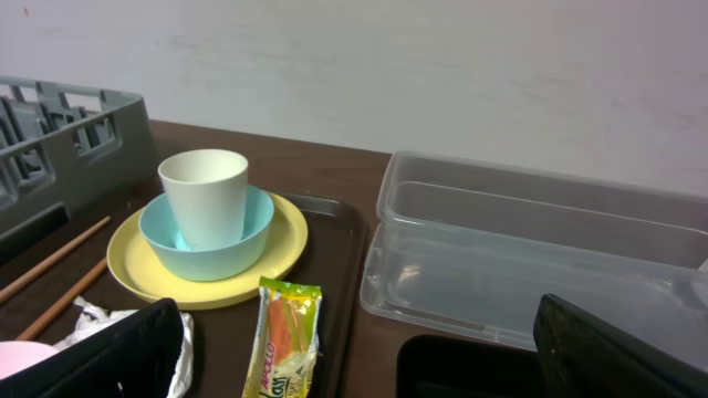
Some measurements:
The range from the camera to the wooden chopstick at (38, 270) is 315 millimeters.
The range from the camera to the light blue dish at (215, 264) is 301 millimeters.
Looking down the gripper's axis, the fingertips are behind the white napkin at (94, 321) by 126 millimeters.
For the jaws to reach the snack wrapper, they need to travel 47 millimeters to the left, 133 millimeters down and 108 millimeters forward.
The left-right offset of the wooden chopstick at (38, 270) with respect to the end effector is 278 millimeters to the left.
